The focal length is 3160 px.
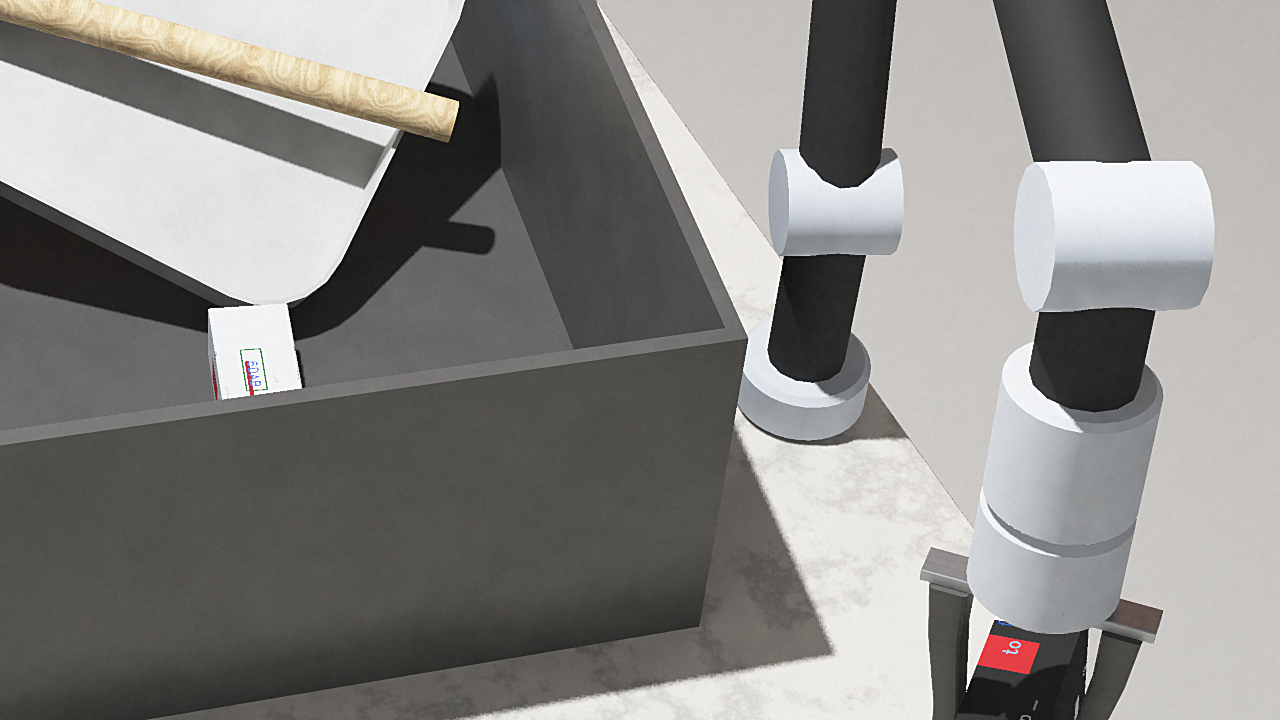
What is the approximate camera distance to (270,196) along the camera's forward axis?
6.104 ft

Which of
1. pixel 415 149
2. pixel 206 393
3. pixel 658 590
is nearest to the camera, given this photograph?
pixel 658 590

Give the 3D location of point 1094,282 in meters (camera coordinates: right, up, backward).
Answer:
(0.176, 0.030, -1.221)

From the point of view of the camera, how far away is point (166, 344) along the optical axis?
1828 mm

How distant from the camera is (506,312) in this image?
187.5 centimetres

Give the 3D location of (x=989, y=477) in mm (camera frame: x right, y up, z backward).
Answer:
(145, -49, -1308)

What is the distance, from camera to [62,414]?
178.1 centimetres

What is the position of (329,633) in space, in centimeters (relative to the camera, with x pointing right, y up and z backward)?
(-16.0, -14.1, -163.1)

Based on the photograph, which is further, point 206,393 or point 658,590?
point 206,393

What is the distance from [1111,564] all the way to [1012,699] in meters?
0.116

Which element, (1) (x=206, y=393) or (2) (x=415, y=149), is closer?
(1) (x=206, y=393)

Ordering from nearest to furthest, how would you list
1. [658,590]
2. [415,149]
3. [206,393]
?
[658,590]
[206,393]
[415,149]

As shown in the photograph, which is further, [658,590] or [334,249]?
[334,249]

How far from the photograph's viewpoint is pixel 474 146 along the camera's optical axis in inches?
77.91

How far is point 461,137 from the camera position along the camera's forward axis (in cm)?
198.4

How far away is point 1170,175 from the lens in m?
1.230

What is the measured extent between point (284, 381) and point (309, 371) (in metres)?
0.062

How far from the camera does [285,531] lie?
1566 mm

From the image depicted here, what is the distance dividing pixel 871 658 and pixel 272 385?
0.365 meters

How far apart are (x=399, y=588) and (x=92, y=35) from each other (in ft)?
1.316

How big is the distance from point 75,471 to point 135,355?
33.3cm

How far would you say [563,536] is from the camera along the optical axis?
1.632 metres

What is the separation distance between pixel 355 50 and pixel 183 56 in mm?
119
